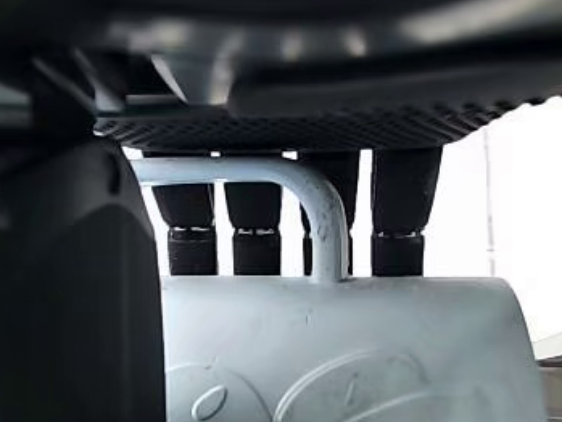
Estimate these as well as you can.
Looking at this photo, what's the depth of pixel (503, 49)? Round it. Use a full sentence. The distance from the camera to pixel (503, 49) is 0.05 meters.
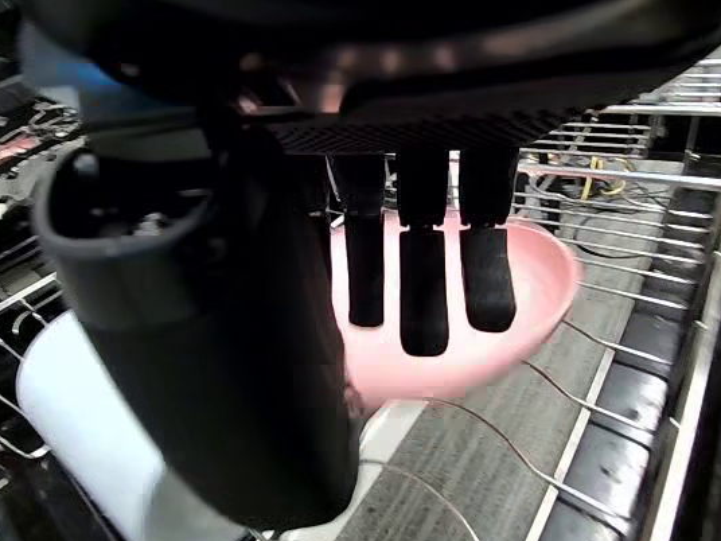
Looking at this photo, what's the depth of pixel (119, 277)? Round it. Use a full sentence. The distance from the camera to pixel (119, 277) is 0.05 meters.
